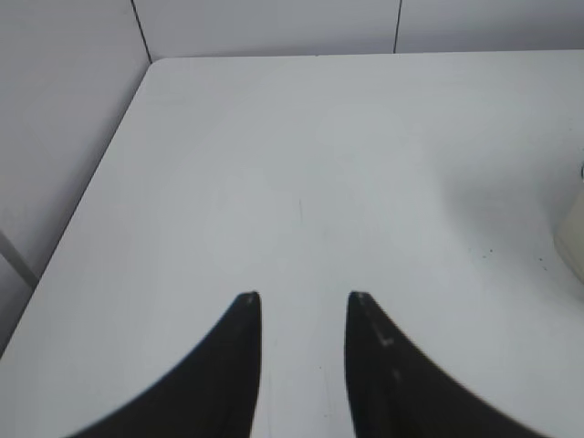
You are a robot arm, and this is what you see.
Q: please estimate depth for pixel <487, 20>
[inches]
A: approximately 28.3 in
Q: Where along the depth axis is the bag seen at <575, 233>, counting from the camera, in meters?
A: approximately 0.395 m
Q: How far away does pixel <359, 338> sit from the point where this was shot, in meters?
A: approximately 0.098 m
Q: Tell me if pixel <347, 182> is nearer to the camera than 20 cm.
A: no
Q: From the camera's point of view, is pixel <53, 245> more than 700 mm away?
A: no
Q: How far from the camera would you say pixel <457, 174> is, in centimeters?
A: approximately 50.2 cm
